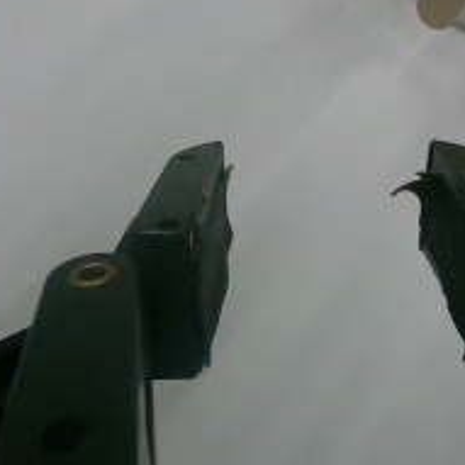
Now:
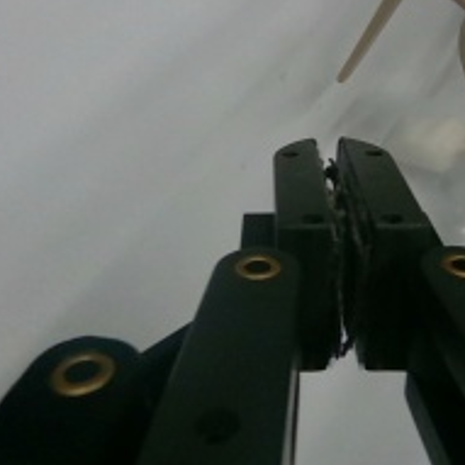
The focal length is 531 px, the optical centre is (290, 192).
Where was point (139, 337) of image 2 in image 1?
hidden
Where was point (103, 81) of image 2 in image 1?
out of view
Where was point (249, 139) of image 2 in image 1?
[305, 62]
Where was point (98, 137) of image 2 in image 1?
[156, 49]
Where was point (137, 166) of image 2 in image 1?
[193, 80]
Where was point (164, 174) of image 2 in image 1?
[219, 89]
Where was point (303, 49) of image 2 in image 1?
out of view
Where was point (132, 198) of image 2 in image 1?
[188, 109]
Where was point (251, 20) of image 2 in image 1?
out of view
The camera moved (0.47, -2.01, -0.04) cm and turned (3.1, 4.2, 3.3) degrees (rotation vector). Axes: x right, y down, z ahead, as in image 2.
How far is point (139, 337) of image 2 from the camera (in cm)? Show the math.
Match in image 1: hidden, so can't triangulate
Depth by eye ≈ 17.7 cm
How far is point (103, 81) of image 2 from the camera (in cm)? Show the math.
Match in image 1: out of view, so can't triangulate
Depth by eye ≈ 22.4 cm
